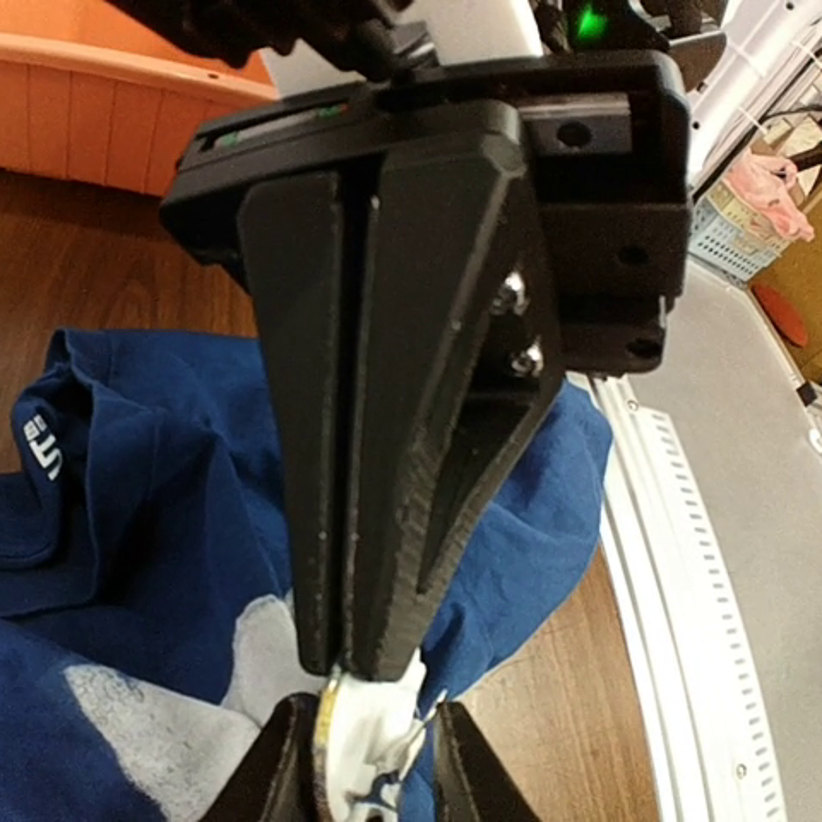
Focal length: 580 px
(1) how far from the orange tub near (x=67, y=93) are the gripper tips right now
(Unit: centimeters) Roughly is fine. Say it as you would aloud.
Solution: Thirty-two centimetres
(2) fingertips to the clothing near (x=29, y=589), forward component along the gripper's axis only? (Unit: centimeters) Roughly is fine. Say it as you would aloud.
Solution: Six centimetres
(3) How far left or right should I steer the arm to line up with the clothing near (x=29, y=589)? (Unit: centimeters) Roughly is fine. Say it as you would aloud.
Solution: Left: eleven centimetres
